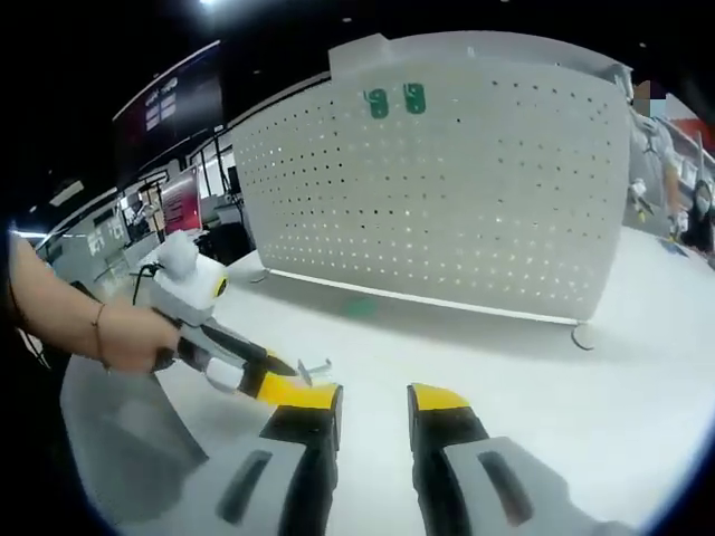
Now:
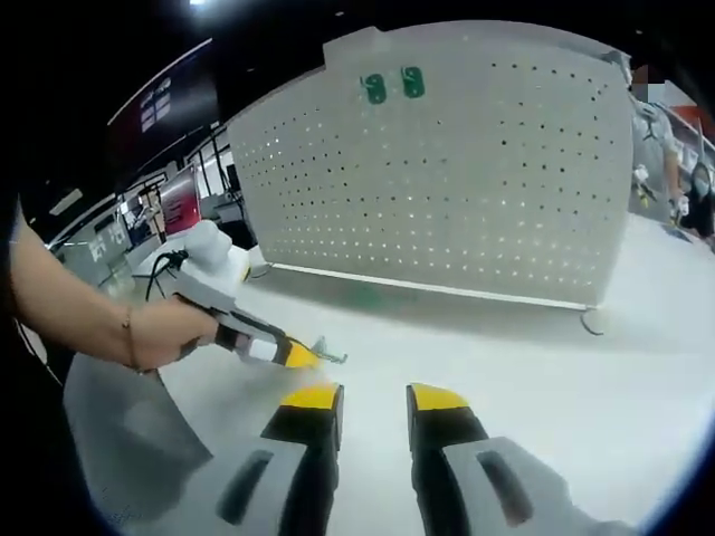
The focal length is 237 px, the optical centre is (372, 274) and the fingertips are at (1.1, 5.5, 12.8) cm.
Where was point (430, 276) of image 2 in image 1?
[424, 289]
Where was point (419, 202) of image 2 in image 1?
[416, 217]
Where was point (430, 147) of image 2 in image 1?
[429, 164]
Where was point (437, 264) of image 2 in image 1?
[431, 277]
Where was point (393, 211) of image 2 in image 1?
[391, 224]
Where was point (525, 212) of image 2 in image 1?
[519, 230]
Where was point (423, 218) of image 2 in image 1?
[420, 232]
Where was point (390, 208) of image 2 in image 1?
[388, 221]
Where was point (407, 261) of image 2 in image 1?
[402, 274]
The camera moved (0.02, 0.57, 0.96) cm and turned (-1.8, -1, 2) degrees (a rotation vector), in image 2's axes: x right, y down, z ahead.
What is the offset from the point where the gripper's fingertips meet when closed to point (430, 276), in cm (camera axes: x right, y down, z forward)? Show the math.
Match in image 1: (424, 289)
Lens distortion: small
With the camera's turn undone = (424, 289) rotated by (1.8, 1, -2) degrees = (429, 280)
Shift in y = 280 − 276 = 4 px, too small to triangulate
Depth by eye ≈ 37.0 cm
Right of the camera ≈ 9.3 cm
Down from the camera ≈ 0.3 cm
From the fingertips = (right, down, depth) − fingertips = (9.3, 0.3, 37.0) − (1.1, 5.5, 12.8) = (8.2, -5.2, 24.2) cm
Between the fingers? no
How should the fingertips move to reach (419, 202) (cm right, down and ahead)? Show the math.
Match in image 1: (416, 217)
Lens distortion: small
With the camera's turn undone = (416, 217) rotated by (1.8, 1, -2) degrees = (418, 207)
Shift in y = 207 − 202 = 5 px, too small to triangulate
Depth by eye ≈ 31.3 cm
Right of the camera ≈ 6.6 cm
Down from the camera ≈ -10.0 cm
From the fingertips = (right, down, depth) − fingertips = (6.6, -10.0, 31.3) − (1.1, 5.5, 12.8) = (5.5, -15.5, 18.5) cm
Between the fingers? no
